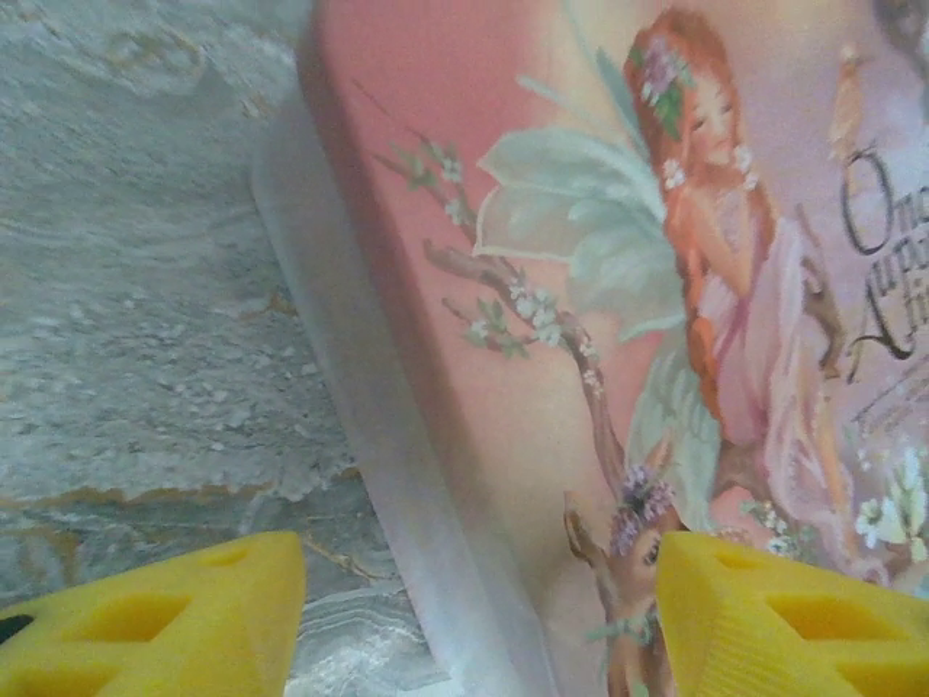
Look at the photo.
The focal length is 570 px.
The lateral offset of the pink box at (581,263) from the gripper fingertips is 0.7 inches to the right.
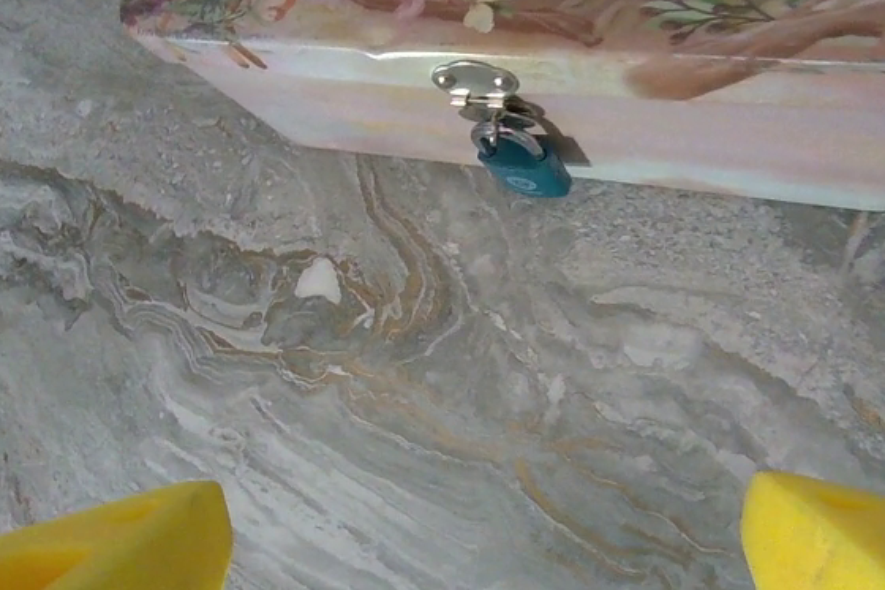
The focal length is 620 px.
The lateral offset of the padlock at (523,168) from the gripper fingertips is 0.5 inches to the right.
